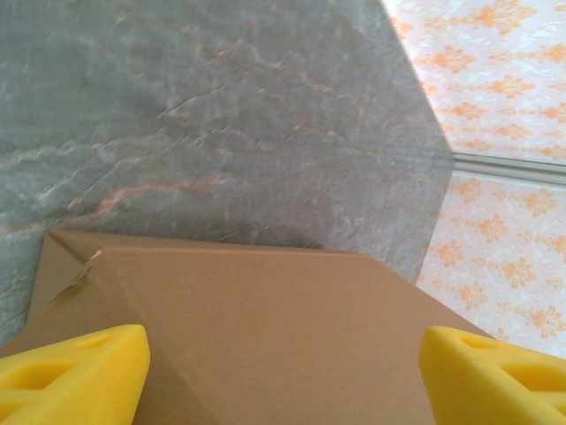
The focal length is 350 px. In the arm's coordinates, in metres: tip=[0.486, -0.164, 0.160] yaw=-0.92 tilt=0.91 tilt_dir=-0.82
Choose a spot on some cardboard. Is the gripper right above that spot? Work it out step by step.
Cardboard: pixel (266, 336)
Where the gripper would land: (128, 255)
Offset right in the image ~ 0.024 m
Offset up in the image ~ -0.028 m
Image right, in the arm's axes = (cos(yaw), sin(yaw)) = (cos(-0.92), sin(-0.92)) = (0.606, -0.796)
Image up, in the arm's axes = (-sin(yaw), cos(yaw)) = (0.796, 0.606)
Move = offset right * image right + offset up * image up = 0.024 * (0.606, -0.796) + (-0.028) * (0.796, 0.606) = (-0.008, -0.036) m
Target = tip + move = (0.486, -0.164) + (-0.008, -0.036) = (0.478, -0.200) m
Distance to move = sqrt((-0.008)**2 + (-0.036)**2) = 0.037 m
Lined up (within 0.02 m)? 0.037 >= 0.02, so no
